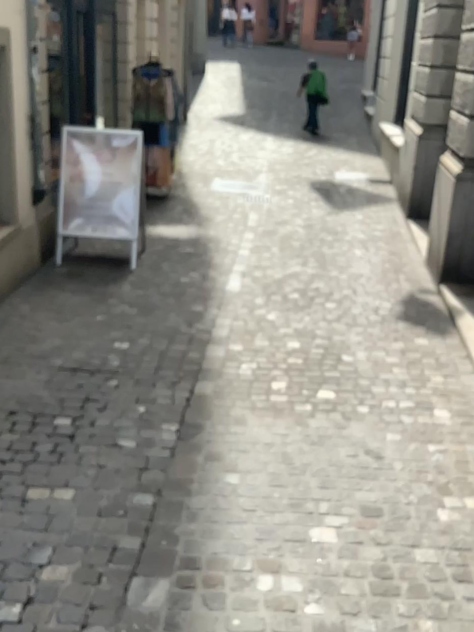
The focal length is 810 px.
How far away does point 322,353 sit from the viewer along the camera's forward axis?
4827 millimetres

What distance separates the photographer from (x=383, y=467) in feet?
11.6

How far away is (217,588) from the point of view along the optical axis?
2.68 m

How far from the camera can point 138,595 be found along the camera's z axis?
2626 millimetres

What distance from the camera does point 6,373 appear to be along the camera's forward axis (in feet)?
14.6

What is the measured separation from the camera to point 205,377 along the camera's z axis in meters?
4.51

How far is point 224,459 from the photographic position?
11.8ft

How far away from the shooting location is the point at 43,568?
2737 millimetres

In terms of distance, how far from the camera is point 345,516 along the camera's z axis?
10.4 ft

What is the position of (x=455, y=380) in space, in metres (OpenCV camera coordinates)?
(1.21, 0.36, 4.49)

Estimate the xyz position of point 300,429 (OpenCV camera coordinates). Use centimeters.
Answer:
(30, 55, 389)

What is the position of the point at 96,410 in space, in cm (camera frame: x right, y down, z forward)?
(-69, 47, 401)
